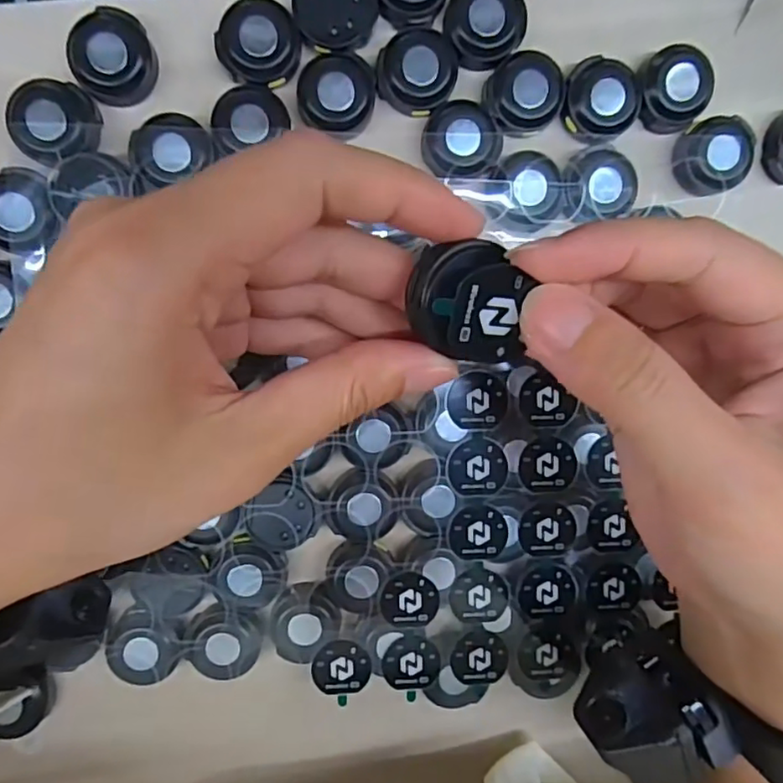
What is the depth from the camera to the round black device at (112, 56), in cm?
21.4
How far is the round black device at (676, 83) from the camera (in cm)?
23.1
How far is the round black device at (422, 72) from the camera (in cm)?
22.4
